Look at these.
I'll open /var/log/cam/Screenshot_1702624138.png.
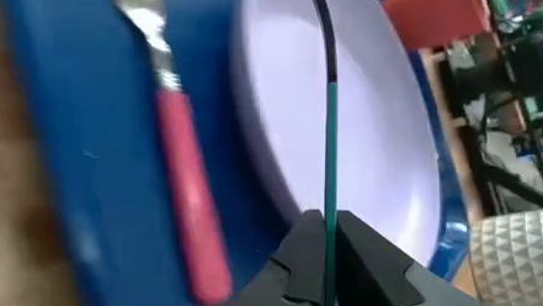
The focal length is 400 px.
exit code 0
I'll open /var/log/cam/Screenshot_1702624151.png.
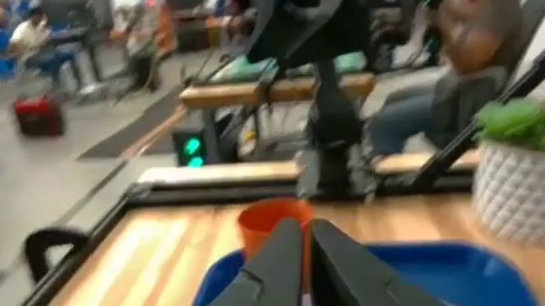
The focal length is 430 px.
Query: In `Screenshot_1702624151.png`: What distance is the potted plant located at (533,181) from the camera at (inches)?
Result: 19.6 inches
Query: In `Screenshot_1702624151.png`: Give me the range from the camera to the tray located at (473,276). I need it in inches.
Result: 19.2 inches
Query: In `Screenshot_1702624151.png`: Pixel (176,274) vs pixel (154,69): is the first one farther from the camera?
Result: no
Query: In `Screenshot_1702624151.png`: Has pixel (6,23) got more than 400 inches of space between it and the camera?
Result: no
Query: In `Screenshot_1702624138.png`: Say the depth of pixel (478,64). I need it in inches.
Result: 23.6 inches
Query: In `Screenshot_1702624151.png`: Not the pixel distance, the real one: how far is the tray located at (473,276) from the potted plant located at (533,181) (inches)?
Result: 5.2 inches
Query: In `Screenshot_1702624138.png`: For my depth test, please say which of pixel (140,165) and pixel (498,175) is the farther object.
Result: pixel (498,175)
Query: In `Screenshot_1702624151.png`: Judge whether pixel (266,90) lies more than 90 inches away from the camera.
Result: no
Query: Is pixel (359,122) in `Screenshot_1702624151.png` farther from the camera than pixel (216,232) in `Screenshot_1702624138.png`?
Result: yes
